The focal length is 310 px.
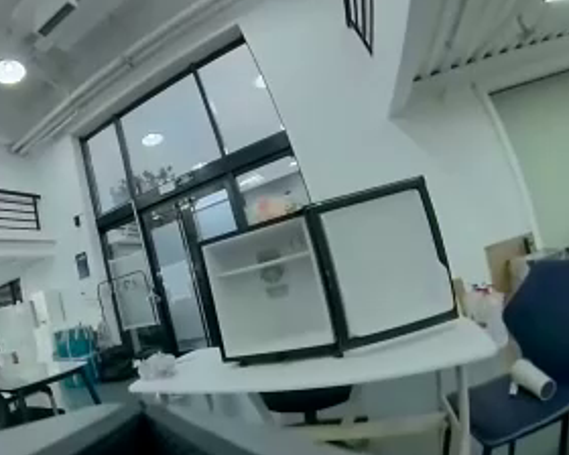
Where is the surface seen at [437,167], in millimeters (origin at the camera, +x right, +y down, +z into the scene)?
(1860, -714, 3861)

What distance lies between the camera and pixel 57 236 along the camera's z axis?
4.350 m

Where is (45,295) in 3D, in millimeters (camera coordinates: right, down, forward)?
(-3972, 1151, 4036)

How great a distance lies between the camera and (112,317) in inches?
166.64

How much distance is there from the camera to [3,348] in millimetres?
3783

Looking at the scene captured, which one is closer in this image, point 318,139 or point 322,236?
point 322,236

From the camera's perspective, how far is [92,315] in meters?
4.145

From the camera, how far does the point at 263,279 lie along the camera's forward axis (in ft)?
4.383

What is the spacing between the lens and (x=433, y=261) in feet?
3.544

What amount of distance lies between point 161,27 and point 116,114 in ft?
5.740

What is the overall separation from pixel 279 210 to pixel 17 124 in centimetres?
594.4

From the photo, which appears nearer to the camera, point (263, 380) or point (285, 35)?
point (263, 380)

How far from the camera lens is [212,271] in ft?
3.884

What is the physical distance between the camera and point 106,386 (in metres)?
3.196

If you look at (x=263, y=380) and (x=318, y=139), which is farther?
(x=318, y=139)

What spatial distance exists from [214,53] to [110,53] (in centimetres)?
165.3

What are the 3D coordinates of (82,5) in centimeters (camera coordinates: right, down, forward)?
(-238.2, -315.7, 307.7)

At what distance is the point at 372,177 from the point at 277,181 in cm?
120.2

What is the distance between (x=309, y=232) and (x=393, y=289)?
0.330 meters

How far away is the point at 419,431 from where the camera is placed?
39.99 inches

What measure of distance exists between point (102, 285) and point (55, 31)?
404.7 cm
